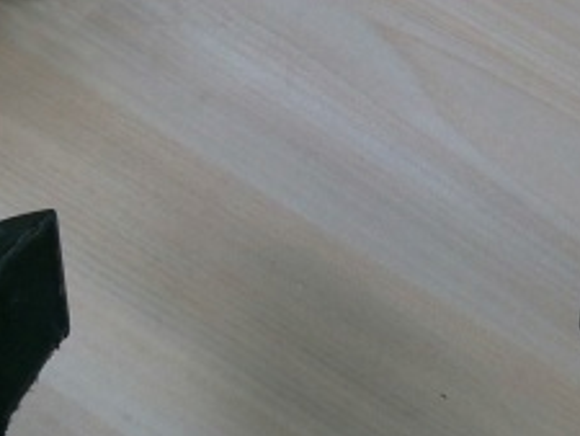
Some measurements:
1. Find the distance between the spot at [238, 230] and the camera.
Roughly 17.4 cm from the viewpoint.
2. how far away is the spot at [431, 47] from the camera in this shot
Roughly 18.9 cm.
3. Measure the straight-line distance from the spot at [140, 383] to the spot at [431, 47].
roughly 14.2 cm
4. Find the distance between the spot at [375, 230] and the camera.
It's roughly 17.8 cm from the lens.
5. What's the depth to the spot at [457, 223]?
I'd say 18.0 cm.
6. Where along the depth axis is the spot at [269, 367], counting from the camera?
16.9 cm or so.
